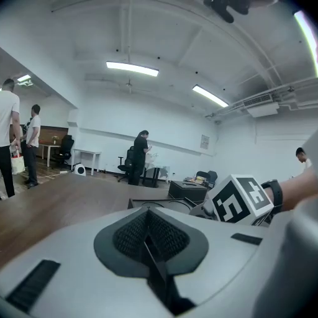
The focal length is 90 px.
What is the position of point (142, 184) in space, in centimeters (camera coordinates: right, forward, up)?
(-53.7, 301.8, -86.3)

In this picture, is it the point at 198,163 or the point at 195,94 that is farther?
the point at 198,163

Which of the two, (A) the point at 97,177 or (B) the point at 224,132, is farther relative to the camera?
(B) the point at 224,132

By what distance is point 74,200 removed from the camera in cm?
30.1

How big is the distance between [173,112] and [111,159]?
3102mm

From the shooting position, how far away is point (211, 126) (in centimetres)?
425.1

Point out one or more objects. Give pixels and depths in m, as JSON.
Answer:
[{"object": "table", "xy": [64, 197], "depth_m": 0.281}]

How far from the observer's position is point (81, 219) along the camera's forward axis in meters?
0.224

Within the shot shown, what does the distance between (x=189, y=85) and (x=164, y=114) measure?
4.683 feet

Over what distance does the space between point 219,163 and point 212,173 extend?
0.653m

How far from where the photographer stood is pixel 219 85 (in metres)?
2.410

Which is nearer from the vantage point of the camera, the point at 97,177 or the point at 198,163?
the point at 97,177

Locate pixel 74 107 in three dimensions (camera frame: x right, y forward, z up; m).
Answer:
(-3.006, 2.330, 1.925)

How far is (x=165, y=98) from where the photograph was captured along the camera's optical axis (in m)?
3.467

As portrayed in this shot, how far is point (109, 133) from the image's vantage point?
3120mm

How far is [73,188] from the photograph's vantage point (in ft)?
1.227

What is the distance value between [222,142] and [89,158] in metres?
5.795

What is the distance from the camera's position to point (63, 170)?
2.078m
